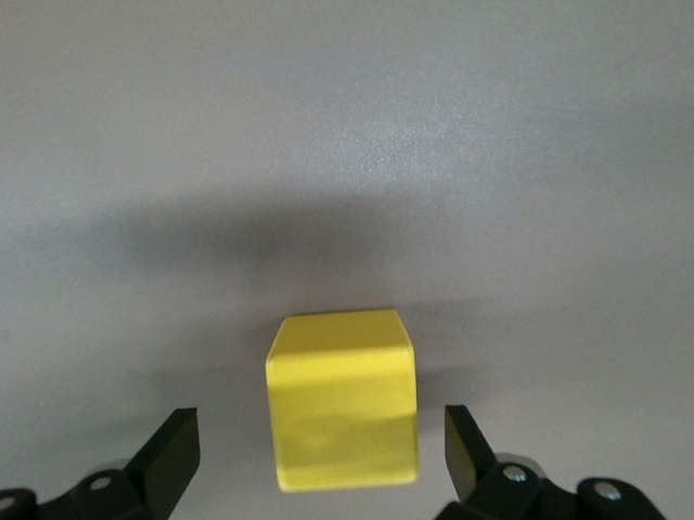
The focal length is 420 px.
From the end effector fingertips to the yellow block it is 3.5 cm.
